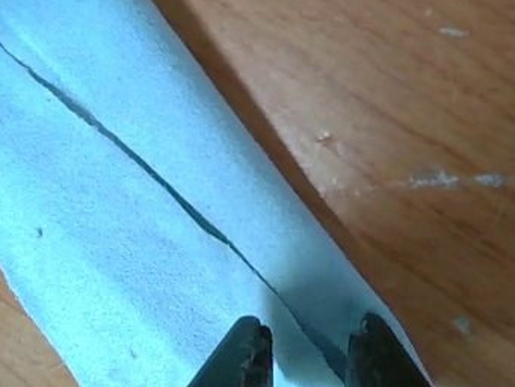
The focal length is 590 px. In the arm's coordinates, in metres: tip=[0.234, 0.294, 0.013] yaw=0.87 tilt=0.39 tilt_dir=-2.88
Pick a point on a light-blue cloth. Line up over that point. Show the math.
Light-blue cloth: pixel (139, 226)
Going straight down, the gripper lands at: (312, 334)
Gap right in the picture ≈ -0.031 m
Gap up in the picture ≈ 0.015 m
Picture right, in the arm's axes = (cos(yaw), sin(yaw)) = (cos(0.87), sin(0.87)) = (0.645, 0.764)
Picture up, in the arm's axes = (-sin(yaw), cos(yaw)) = (-0.764, 0.645)
Move = gap right × picture right + gap up × picture up = -0.031 × (0.645, 0.764) + 0.015 × (-0.764, 0.645) = (-0.031, -0.014) m
New position = tip + move = (0.234, 0.294) + (-0.031, -0.014) = (0.203, 0.280) m
Distance to move = √((-0.031)² + (-0.014)²) = 0.034 m
Lined up already (within 0.02 m)? 0.034 ≥ 0.02, so no
